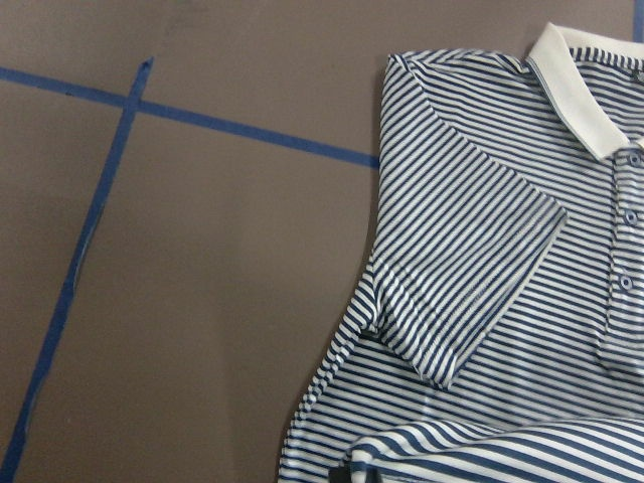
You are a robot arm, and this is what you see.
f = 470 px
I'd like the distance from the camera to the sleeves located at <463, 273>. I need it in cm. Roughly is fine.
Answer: 34
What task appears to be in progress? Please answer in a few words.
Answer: Folding a striped polo shirt
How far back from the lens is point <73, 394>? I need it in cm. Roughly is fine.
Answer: 31
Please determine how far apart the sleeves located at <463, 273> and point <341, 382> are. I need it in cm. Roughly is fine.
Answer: 12
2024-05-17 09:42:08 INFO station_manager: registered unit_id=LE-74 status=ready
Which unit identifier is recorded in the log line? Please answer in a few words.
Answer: LE-74
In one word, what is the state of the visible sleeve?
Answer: Folded
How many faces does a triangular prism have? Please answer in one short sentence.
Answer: A triangular prism has five faces.
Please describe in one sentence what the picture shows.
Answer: A navy and white striped polo shirt with a cream collar lies on a brown surface marked with blue tape, with one sleeve laid across its front.
